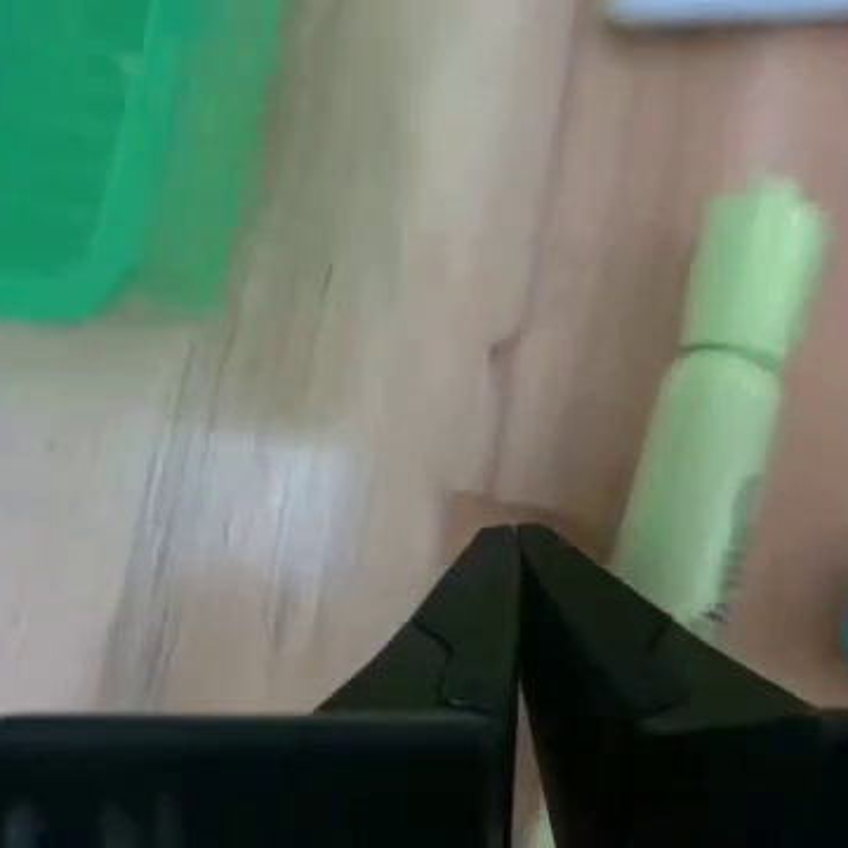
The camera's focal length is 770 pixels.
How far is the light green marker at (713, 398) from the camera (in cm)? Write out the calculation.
True size ≈ 1.8 cm
Edge pixels: (661, 384), (779, 417)
Size in the image = √((779 − 661)² + (417 − 384)²) = 123 px
Depth = focal length × true size ÷ size in the image = 770 × 1.8 ÷ 123 = 11.3 cm
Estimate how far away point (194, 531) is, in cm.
12.6
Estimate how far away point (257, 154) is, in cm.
13.2
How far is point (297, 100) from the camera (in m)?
0.133
